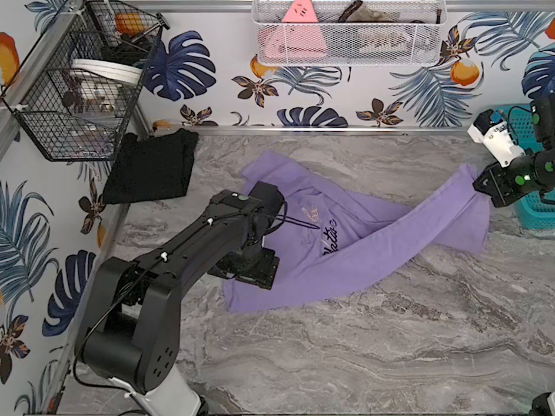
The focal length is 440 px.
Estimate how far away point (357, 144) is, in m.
1.222
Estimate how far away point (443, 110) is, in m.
1.236
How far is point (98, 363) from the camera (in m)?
0.470
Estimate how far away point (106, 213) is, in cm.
107.2
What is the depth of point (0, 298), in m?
0.735
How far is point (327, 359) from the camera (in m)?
0.857
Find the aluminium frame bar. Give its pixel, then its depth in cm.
(359, 2), 91.6 cm
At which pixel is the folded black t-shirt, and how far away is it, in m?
(153, 167), 1.096 m
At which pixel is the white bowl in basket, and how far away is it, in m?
(115, 73), 0.813 m
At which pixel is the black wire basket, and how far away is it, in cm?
(73, 98), 94.5 cm
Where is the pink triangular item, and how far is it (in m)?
(299, 36), 0.883 m
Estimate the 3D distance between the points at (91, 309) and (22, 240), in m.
0.429
